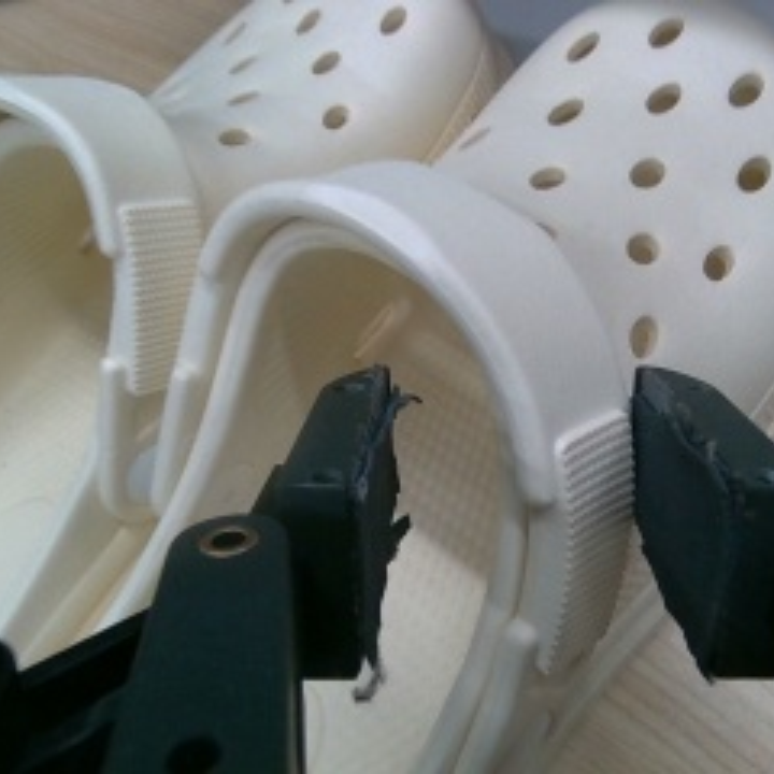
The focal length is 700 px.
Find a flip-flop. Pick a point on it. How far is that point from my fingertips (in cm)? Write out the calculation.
Where the fingertips would meet: at (511, 427), depth ~ 11.2 cm
Flip-flop: at (617, 237), depth ~ 12.2 cm
Forward = object depth - fingertip depth = 12.2 - 11.2 = 1.0 cm
Right of the fingertips ~ 1.9 cm
Down from the fingertips ~ -3.2 cm
Straight-line distance = sqrt(forward**2 + right**2 + down**2) = sqrt(1.0**2 + 1.9**2 + (-3.2)**2) = 3.9 cm
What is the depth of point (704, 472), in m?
0.07
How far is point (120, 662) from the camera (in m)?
0.06
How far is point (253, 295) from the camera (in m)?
0.11
